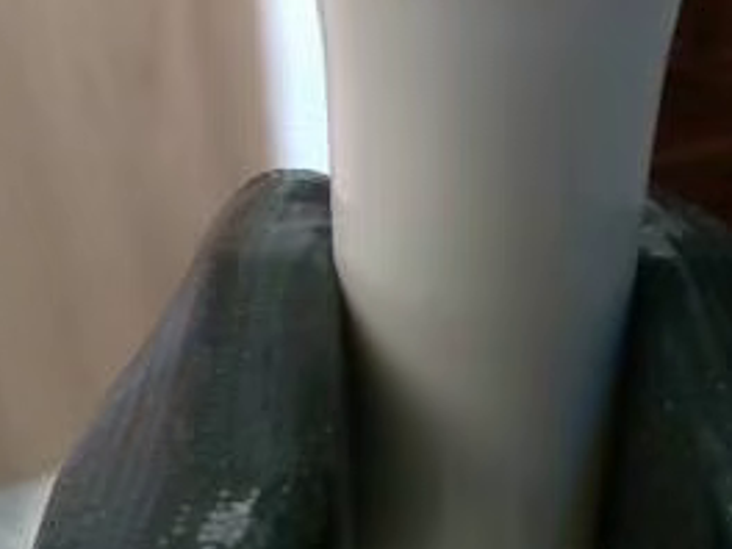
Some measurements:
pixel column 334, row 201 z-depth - 3 inches
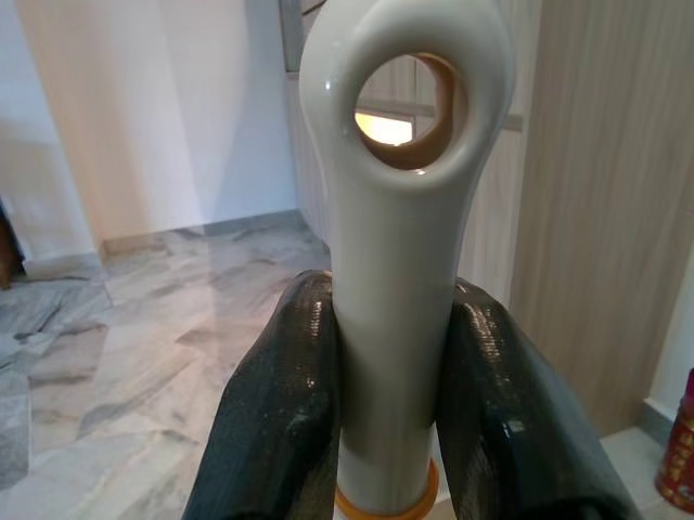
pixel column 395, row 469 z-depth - 3 inches
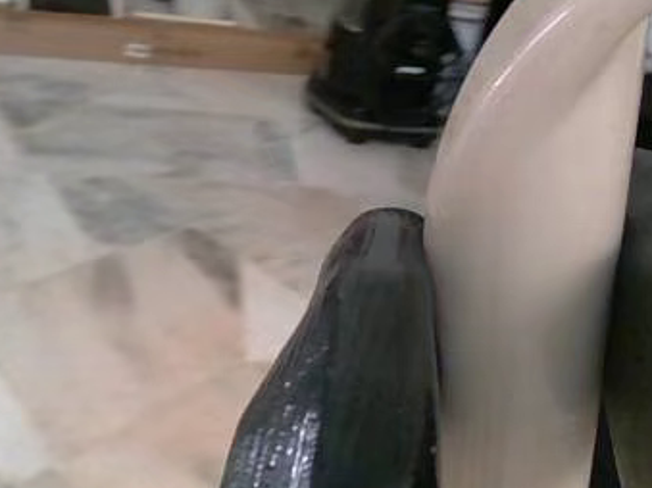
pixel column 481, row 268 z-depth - 3 inches
